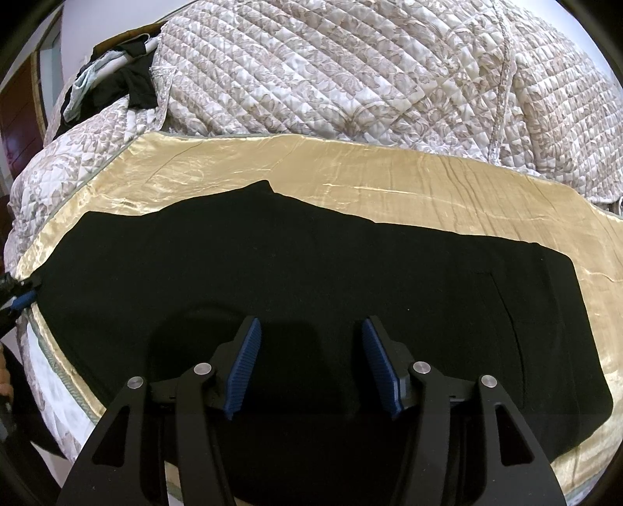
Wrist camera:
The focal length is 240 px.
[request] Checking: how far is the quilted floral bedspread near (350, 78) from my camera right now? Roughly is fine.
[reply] about 34 cm
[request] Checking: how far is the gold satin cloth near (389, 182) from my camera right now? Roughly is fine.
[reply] about 25 cm
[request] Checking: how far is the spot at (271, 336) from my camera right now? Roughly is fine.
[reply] about 12 cm
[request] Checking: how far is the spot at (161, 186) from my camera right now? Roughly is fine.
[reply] about 31 cm
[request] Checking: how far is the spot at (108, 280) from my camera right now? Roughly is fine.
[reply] about 16 cm
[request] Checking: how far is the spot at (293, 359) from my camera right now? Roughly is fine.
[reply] about 11 cm
